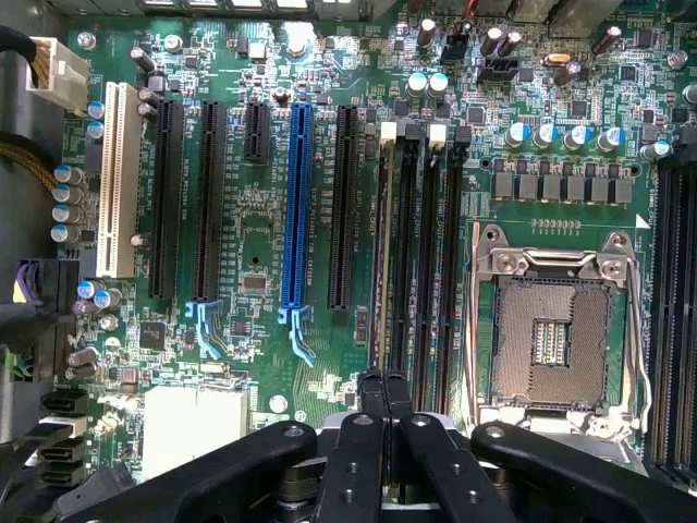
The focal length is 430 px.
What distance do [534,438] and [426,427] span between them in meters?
0.03

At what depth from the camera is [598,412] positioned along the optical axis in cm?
18.7

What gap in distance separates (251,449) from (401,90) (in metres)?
0.16

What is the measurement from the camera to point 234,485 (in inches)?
3.37

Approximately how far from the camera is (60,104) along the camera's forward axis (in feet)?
0.63

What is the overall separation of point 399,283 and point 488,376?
5.7cm

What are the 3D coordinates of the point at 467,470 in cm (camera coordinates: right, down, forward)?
(2.4, 4.1, 8.5)

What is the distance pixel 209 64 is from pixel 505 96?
13.7 centimetres

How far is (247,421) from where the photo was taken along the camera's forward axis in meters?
0.20

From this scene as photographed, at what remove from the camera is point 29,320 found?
14.4 cm

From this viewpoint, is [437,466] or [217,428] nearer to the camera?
[437,466]

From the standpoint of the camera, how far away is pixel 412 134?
175 millimetres

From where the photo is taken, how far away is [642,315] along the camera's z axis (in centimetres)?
18.8

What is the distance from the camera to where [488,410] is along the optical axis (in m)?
0.19

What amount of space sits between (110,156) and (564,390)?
0.735 feet

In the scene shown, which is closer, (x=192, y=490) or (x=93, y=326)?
(x=192, y=490)

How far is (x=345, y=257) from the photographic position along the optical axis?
0.19 m

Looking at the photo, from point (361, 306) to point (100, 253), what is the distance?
0.12m

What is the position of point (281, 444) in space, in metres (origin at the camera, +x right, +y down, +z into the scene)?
(-0.015, 0.040, 0.097)

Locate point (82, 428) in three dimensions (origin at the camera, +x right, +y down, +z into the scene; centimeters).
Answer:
(-12.4, 7.6, 19.8)

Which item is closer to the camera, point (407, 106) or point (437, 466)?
point (437, 466)
